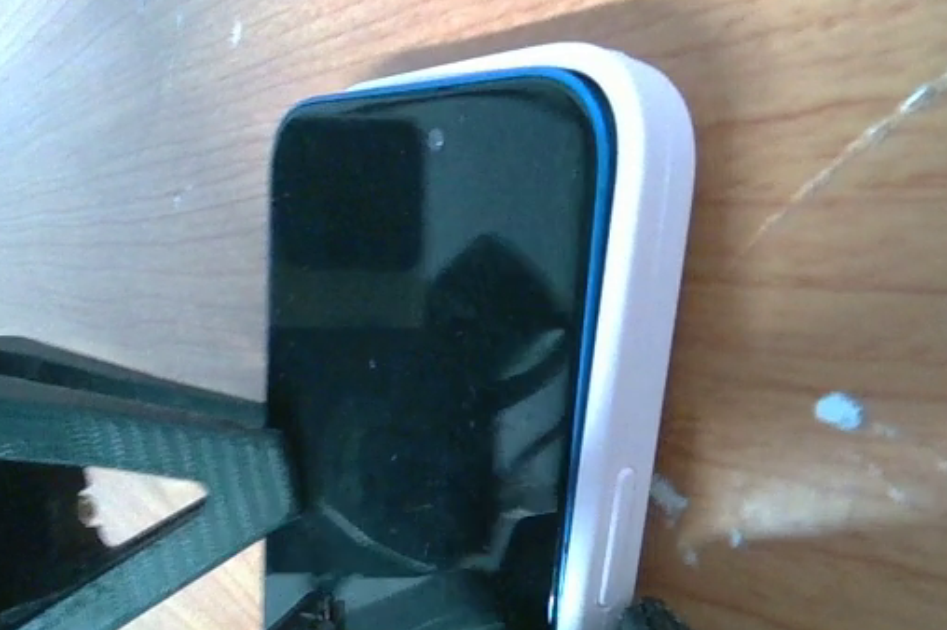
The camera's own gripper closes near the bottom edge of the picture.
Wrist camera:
The sideways and vertical offset from the gripper's axis to the white phone case near (651, 118) is 0.018 metres to the right and 0.061 metres up.
The forward offset of the white phone case near (651, 118) from the gripper's fingertips along the tool axis is 0.014 metres.
